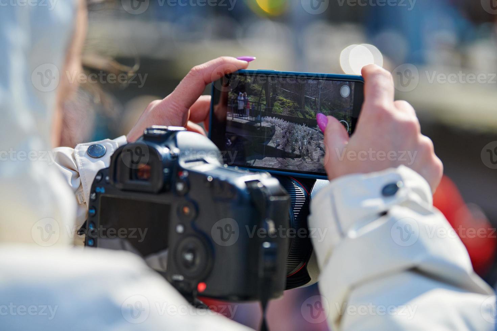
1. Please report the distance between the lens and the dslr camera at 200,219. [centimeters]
The depth is 56.8 centimeters.
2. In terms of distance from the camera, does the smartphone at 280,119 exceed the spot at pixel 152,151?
yep
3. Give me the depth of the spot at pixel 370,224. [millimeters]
Roughly 540 millimeters.
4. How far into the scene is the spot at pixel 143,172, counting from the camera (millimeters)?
Around 587 millimeters.
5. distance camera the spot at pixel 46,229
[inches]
Somewhere near 17.6 inches.
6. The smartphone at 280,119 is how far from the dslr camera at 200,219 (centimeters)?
Just about 19.5 centimeters.
